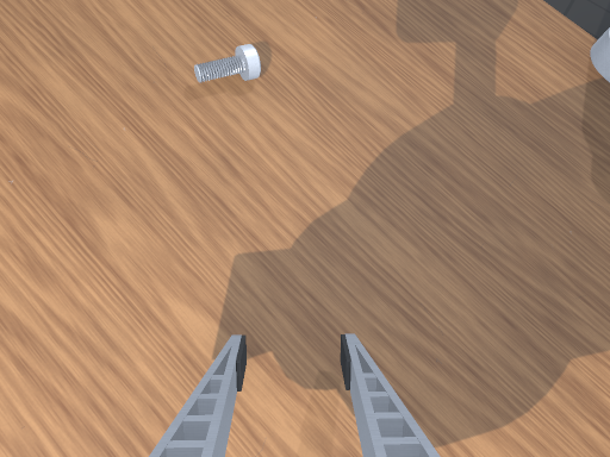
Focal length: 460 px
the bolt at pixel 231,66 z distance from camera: 8.1in.
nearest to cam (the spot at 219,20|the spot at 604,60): The spot at 219,20.
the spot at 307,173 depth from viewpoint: 7.9in.
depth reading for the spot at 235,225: 7.2in.
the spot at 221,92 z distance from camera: 8.3in.
